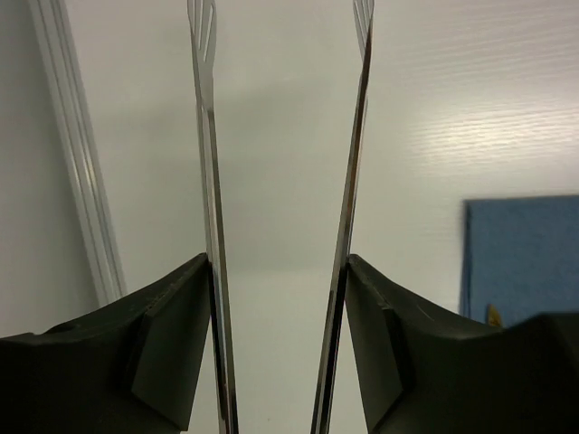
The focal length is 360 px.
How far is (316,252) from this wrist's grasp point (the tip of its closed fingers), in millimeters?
159

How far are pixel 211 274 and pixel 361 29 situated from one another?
21.9 centimetres

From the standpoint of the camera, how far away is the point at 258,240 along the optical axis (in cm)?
31.3

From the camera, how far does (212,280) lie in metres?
0.144

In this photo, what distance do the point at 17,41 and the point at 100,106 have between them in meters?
0.133

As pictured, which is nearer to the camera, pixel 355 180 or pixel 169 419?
pixel 169 419

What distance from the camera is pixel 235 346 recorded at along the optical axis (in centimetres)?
34.1

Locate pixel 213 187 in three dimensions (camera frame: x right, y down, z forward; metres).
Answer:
(-0.070, -0.026, 0.310)

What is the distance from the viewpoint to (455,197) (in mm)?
275

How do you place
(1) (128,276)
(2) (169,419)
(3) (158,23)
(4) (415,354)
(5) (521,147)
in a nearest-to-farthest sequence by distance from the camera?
(4) (415,354) → (2) (169,419) → (5) (521,147) → (3) (158,23) → (1) (128,276)

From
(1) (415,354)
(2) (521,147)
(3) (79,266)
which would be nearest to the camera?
(1) (415,354)

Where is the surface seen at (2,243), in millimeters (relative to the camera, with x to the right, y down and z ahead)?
(-285, 26, 345)

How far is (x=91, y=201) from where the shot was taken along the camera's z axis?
13.31 inches

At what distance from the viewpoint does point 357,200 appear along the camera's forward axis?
28.9cm

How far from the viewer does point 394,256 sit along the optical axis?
29.4 cm

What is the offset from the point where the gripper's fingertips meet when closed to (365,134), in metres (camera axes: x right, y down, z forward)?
(0.063, -0.084, 0.129)

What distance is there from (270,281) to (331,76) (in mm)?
180

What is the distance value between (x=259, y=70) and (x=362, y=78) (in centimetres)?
8.2

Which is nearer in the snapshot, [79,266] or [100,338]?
[100,338]

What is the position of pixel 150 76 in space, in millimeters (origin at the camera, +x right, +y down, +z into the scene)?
(-121, -120, 299)

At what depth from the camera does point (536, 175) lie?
262mm

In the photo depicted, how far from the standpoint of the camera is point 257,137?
11.57 inches

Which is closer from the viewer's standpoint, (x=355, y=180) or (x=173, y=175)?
(x=355, y=180)

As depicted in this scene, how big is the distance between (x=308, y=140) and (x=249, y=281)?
0.137m

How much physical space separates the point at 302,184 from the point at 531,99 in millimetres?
179

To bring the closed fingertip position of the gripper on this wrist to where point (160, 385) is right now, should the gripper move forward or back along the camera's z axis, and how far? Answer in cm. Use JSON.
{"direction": "back", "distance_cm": 6.1}

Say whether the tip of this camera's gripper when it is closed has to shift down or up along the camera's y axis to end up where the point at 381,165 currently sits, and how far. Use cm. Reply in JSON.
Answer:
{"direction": "up", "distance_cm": 6.0}
